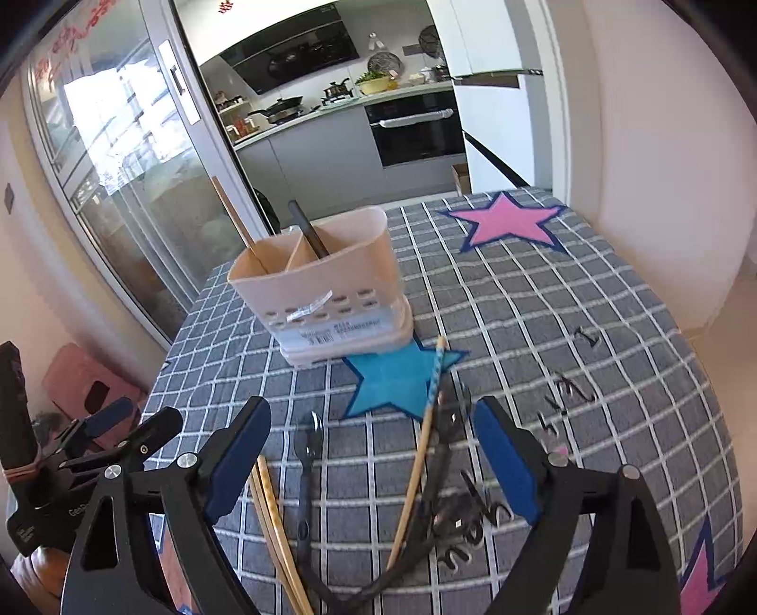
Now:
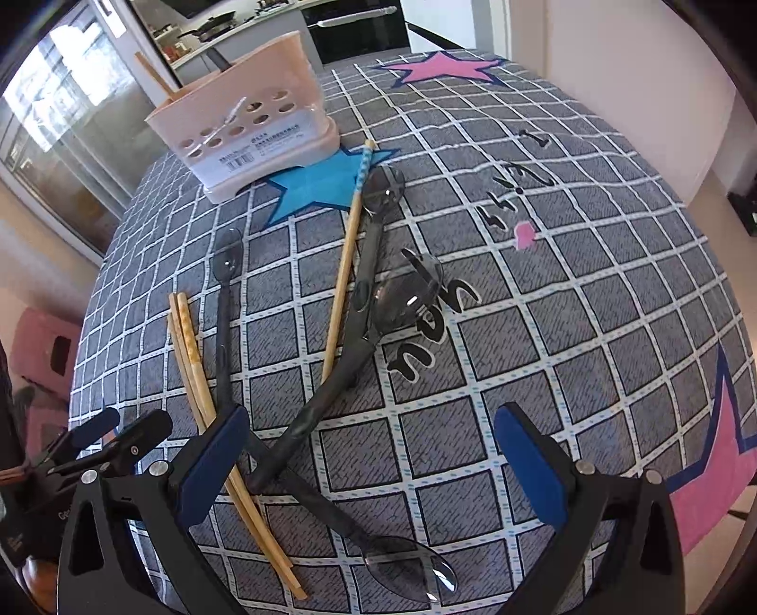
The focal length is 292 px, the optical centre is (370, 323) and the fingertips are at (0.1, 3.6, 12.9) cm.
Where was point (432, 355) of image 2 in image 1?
[470, 555]
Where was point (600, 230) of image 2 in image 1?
[623, 443]
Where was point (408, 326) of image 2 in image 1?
[456, 535]
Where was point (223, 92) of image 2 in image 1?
[312, 281]
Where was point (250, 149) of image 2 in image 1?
[332, 332]
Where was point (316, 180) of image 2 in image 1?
[391, 377]
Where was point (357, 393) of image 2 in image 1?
[412, 575]
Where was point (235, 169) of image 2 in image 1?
[315, 344]
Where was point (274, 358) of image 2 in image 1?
[349, 539]
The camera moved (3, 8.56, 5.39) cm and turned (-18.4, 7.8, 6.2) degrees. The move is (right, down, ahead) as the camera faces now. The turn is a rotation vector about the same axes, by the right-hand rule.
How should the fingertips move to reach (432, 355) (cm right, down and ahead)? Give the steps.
In image 1: (470, 555)
Lens distortion: too large to triangulate
Depth ≈ 14.9 cm
Right of the camera = (x − centre x) × depth / focal length = (432 − 370) × 14.9 / 292 = 3.2 cm
Down from the camera = (y − centre y) × depth / focal length = (355 − 323) × 14.9 / 292 = 1.6 cm
From the fingertips = (right, down, depth) − fingertips = (3.2, 1.6, 14.9) − (0.1, 3.6, 12.9) = (3.1, -2.0, 2.0) cm
Between the fingers? no
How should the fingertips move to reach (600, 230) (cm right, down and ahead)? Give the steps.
In image 1: (623, 443)
Lens distortion: too large to triangulate
Depth ≈ 15.2 cm
Right of the camera ≈ 16.4 cm
Down from the camera ≈ -6.7 cm
From the fingertips = (right, down, depth) − fingertips = (16.4, -6.7, 15.2) − (0.1, 3.6, 12.9) = (16.3, -10.3, 2.3) cm
Between the fingers? no
